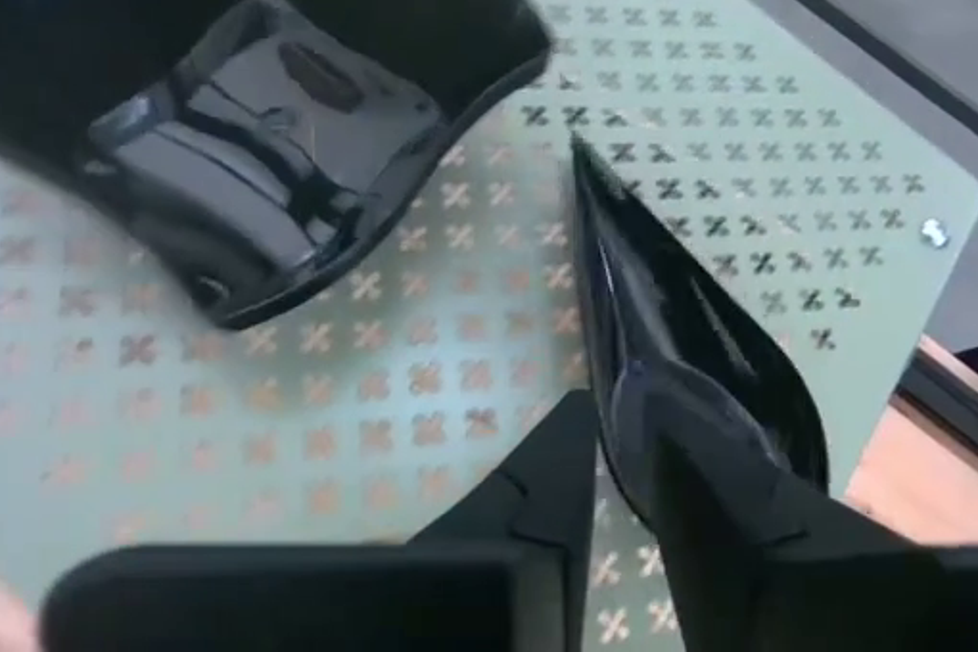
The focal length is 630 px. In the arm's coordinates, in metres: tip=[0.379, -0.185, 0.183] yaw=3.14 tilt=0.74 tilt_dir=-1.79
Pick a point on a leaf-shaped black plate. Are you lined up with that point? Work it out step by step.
Leaf-shaped black plate: pixel (685, 336)
Going straight down, the gripper lands at: (607, 432)
Offset right in the picture ≈ 0.016 m
Offset up in the picture ≈ 0.019 m
Picture right, in the arm's axes = (cos(yaw), sin(yaw)) = (cos(3.14), sin(3.14)) = (-1.000, 0.002)
Picture up, in the arm's axes = (-sin(yaw), cos(yaw)) = (-0.002, -1.000)
Move = offset right × picture right + offset up × picture up = 0.016 × (-1.000, 0.002) + 0.019 × (-0.002, -1.000) = (-0.016, -0.019) m
Goal = tip + move = (0.379, -0.185) + (-0.016, -0.019) = (0.363, -0.204) m
Distance to move = √((-0.016)² + (-0.019)²) = 0.025 m
Lined up (within 0.02 m)? 0.025 ≥ 0.02, so no
